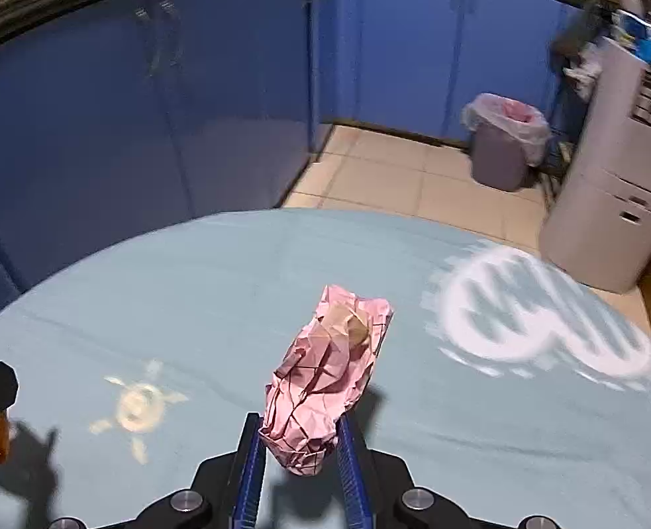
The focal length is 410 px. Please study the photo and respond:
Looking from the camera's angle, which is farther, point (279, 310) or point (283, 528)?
point (279, 310)

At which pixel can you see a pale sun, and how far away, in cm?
(140,404), 16.4 cm

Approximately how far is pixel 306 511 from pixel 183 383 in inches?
3.21

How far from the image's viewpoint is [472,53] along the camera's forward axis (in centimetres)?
131.2

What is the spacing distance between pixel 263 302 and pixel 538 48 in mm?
1533

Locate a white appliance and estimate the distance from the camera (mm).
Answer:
(633, 169), 815 mm

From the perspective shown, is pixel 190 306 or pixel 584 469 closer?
pixel 584 469

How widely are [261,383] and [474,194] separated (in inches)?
53.92

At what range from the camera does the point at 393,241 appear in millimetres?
248

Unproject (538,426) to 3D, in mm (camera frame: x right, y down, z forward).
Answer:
(102, 73, 162)

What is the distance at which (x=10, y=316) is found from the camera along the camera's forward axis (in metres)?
0.198

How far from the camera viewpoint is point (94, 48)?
410 millimetres

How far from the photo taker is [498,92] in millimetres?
1379

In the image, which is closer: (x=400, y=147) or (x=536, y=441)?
(x=536, y=441)

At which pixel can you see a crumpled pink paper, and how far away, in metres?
(325, 384), 0.116 metres

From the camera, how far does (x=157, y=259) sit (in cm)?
23.4

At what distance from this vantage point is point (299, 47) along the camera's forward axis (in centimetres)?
110.2

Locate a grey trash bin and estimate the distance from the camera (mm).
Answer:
(504, 139), 1281 mm

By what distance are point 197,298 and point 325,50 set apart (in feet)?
4.445

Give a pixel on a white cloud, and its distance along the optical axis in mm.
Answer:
(534,321), 207 mm

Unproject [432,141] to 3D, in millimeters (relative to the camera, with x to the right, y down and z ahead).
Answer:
(455, -534, 1649)

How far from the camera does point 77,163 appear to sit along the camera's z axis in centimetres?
44.2
